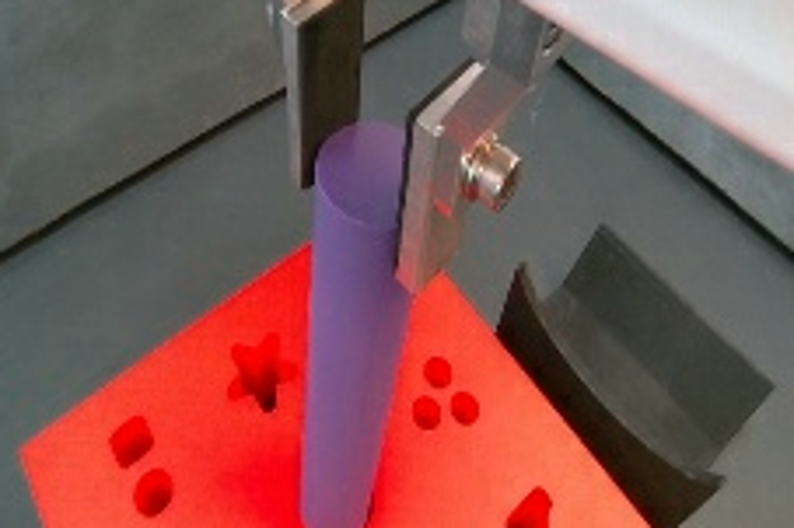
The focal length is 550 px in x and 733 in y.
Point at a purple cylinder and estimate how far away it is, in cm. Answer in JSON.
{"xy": [358, 302], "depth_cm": 15.1}
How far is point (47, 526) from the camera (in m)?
0.25
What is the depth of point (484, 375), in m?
0.29
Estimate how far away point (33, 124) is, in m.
0.38
